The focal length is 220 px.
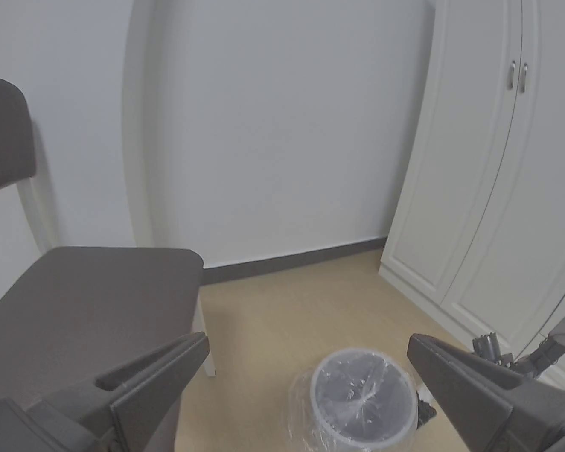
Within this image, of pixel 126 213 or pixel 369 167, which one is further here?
pixel 369 167

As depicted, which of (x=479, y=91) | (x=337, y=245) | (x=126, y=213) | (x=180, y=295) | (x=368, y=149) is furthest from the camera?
(x=337, y=245)

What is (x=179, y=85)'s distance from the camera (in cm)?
60.2

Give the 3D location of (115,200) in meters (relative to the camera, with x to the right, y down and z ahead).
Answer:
(-0.385, -0.059, 0.444)

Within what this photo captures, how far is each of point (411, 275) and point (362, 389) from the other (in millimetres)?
680

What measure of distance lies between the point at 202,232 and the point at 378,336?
31.95 inches

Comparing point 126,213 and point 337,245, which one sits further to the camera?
point 337,245

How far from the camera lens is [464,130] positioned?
63.5cm

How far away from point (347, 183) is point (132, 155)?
0.903m

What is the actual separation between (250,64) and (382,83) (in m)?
0.634

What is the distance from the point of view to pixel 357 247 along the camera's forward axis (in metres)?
1.302

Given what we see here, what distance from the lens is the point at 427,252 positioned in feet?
2.793

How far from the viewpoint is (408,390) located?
14.05 inches

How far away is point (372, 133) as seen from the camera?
3.220 ft

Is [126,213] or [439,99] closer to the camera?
[126,213]

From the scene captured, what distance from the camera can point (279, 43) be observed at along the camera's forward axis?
2.124ft

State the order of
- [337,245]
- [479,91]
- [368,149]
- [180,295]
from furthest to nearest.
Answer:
[337,245] > [368,149] > [479,91] > [180,295]

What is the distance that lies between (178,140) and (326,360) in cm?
77.3

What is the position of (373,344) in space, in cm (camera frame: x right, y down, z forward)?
(34.1, 45.4, 73.2)

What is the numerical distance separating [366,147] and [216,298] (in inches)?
38.91

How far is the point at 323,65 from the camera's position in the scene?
2.436 ft

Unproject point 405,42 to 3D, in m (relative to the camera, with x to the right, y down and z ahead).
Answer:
(0.589, -0.932, 0.802)

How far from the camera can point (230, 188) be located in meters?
0.830
